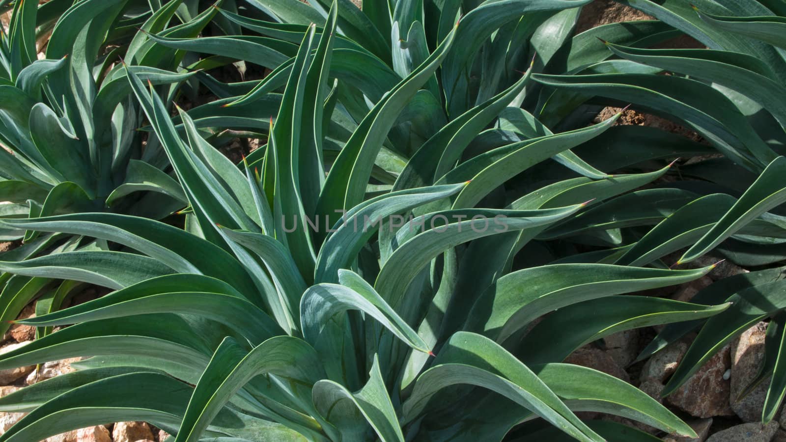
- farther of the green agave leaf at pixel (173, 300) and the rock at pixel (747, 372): the rock
